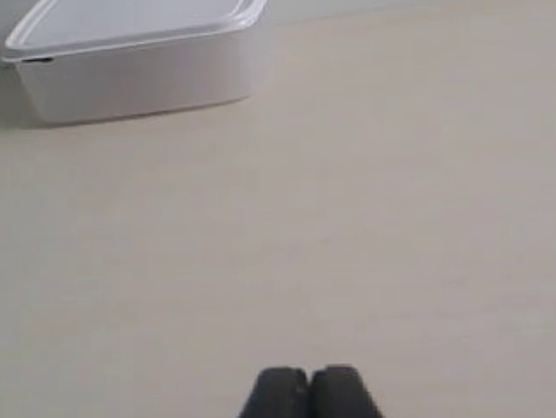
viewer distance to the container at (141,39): 58 cm.
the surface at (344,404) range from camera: 10 cm.
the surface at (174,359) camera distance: 40 cm.
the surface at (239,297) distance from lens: 43 cm.
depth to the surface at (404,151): 51 cm.
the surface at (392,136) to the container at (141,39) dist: 18 cm.
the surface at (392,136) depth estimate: 53 cm.
